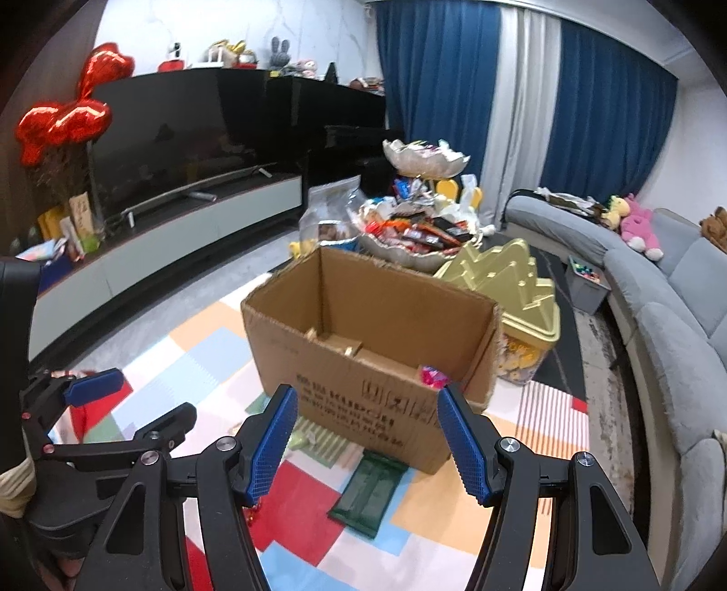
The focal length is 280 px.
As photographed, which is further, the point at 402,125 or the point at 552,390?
the point at 402,125

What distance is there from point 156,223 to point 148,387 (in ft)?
3.33

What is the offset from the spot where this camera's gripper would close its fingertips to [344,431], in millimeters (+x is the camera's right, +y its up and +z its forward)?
(-26, -93, 158)

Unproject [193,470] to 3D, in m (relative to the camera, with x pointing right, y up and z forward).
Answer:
(-0.054, -0.049, 0.064)

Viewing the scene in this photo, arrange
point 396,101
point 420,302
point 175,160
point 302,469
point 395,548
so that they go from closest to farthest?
point 395,548
point 302,469
point 420,302
point 175,160
point 396,101

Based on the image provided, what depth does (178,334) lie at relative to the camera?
41.0 cm

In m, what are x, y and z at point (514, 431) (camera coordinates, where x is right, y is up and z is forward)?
(0.198, -0.160, 0.317)

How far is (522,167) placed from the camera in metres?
1.97

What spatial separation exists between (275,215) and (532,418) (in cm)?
167.3

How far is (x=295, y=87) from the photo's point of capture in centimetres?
133.2

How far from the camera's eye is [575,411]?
0.34m

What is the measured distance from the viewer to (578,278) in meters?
1.25

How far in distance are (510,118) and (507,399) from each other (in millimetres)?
2494

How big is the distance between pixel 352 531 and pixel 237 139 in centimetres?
187.8

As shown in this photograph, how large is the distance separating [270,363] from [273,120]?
1875 mm

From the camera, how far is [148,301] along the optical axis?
1109 mm

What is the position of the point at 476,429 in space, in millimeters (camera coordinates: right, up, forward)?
(37, -40, 85)

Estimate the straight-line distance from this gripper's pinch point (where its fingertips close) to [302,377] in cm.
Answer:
14.3

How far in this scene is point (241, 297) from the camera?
1.664 feet

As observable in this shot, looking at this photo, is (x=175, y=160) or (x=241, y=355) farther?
(x=175, y=160)

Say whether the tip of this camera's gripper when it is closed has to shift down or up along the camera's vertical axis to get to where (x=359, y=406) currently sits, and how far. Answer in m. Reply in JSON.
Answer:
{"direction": "down", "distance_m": 0.046}

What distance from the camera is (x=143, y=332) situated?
94.4 centimetres

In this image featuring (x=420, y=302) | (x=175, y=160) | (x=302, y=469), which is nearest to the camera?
(x=302, y=469)

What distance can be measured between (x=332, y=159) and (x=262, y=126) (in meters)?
0.57

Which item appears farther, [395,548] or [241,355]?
[241,355]

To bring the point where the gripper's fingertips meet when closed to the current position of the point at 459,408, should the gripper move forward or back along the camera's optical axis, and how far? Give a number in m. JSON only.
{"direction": "back", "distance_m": 0.032}

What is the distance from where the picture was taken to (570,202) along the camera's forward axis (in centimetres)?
149.5
